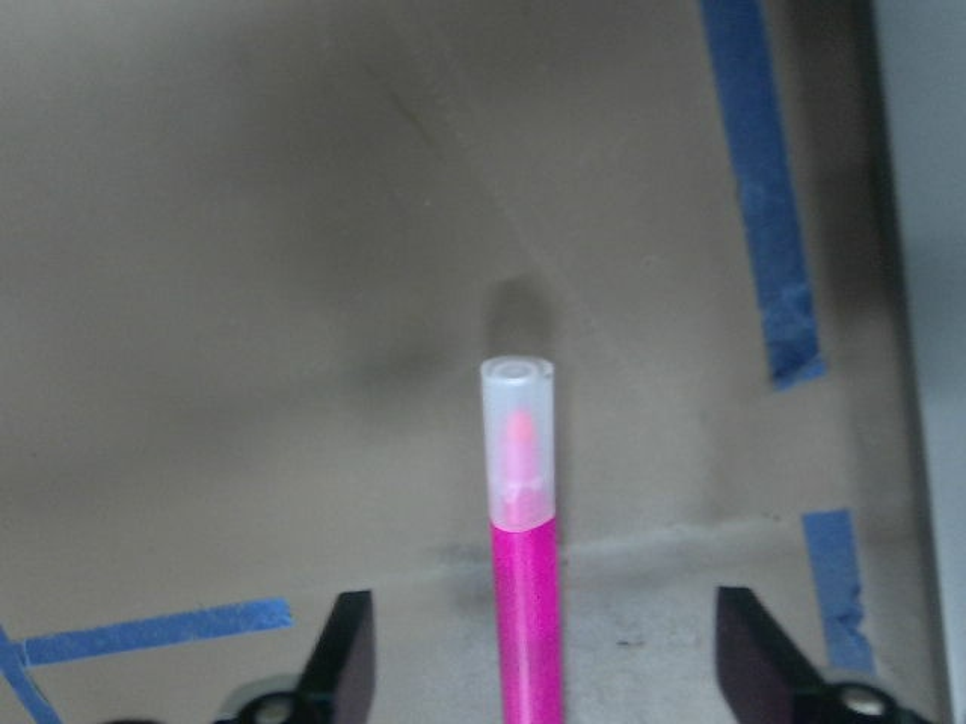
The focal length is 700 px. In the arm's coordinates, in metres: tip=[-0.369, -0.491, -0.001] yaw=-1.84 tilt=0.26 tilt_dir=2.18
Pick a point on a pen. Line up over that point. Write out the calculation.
Pen: at (518, 383)
Going straight down, the gripper lands at: (543, 603)
Gap right in the image ≈ -0.005 m
Gap up in the image ≈ 0.053 m
Image right, in the arm's axes = (cos(yaw), sin(yaw)) = (cos(-1.84), sin(-1.84)) = (-0.266, -0.964)
Image up, in the arm's axes = (-sin(yaw), cos(yaw)) = (0.964, -0.266)
Move = gap right × image right + gap up × image up = -0.005 × (-0.266, -0.964) + 0.053 × (0.964, -0.266) = (0.052, -0.009) m
New position = tip + move = (-0.369, -0.491) + (0.052, -0.009) = (-0.317, -0.500) m
Distance to move = √(0.052² + (-0.009)²) = 0.053 m
Lined up to begin with (within 0.02 m)? 0.053 ≥ 0.02, so no
